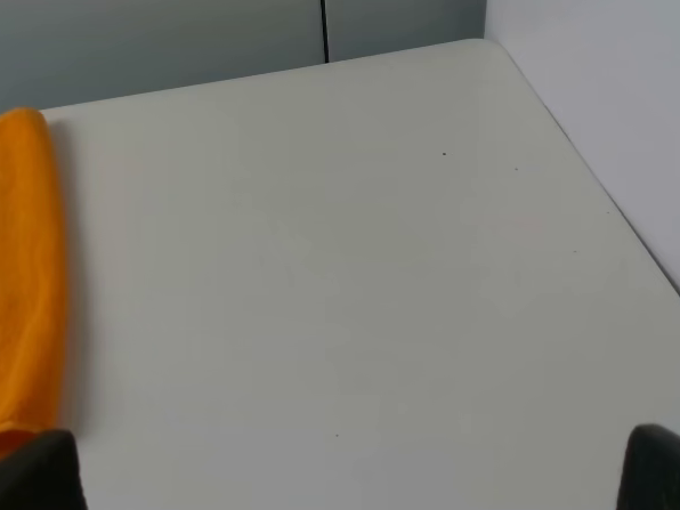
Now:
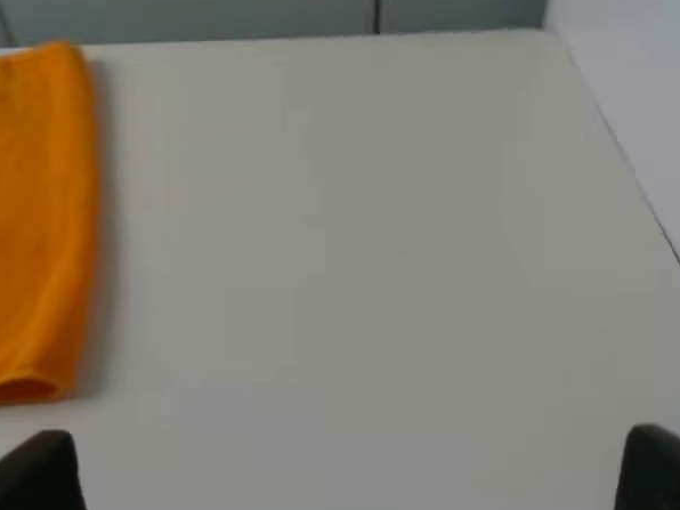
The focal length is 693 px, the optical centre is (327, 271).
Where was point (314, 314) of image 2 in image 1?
[288, 333]
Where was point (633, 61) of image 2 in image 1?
[570, 53]
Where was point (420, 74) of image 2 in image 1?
[371, 95]
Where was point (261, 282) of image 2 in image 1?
[234, 309]
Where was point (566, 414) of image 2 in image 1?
[547, 398]
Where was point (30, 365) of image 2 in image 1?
[10, 417]
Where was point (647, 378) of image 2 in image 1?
[623, 353]
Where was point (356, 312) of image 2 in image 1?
[330, 326]
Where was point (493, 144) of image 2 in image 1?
[448, 150]
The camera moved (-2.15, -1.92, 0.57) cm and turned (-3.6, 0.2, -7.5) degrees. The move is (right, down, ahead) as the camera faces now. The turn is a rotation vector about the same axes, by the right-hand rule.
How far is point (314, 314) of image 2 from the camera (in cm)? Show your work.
Same point in image 1: (288, 333)
Lens distortion: small
With the camera's turn undone = (288, 333) rotated by (3.6, -0.2, 7.5) degrees = (281, 284)
Shift in x = 281 - 314 = -33 px
Pixels from centre = 281 - 327 = -46 px
Depth = (focal length * move right - pixels from centre * move ahead) / shift = (693 * (-2.15) - (-46) * 0.57) / (-33) = (-1489.95 - (-26.22)) / (-33) = -1463.73 / (-33) = 44.4 cm
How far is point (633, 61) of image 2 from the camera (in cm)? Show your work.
Same point in image 1: (570, 53)
Lens distortion: small
With the camera's turn undone = (570, 53) rotated by (3.6, -0.2, 7.5) degrees = (602, 39)
Shift in x = 602 - 633 = -31 px
Pixels from centre = 602 - 327 = 275 px
Depth = (focal length * move right - pixels from centre * move ahead) / shift = (693 * (-2.15) - 275 * 0.57) / (-31) = (-1489.95 - 156.75) / (-31) = -1646.7 / (-31) = 53.1 cm
